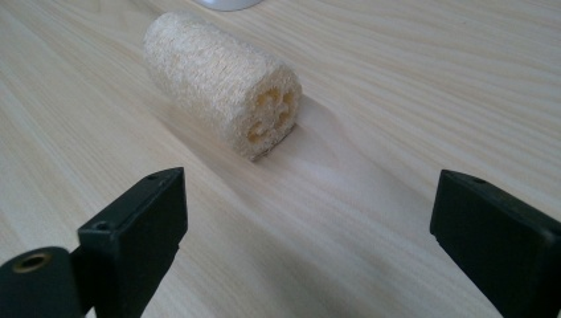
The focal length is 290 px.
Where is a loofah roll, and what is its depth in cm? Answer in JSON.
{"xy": [226, 81], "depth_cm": 12.2}
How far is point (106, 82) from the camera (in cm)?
19.6
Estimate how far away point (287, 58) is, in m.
0.196
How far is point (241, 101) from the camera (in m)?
0.118
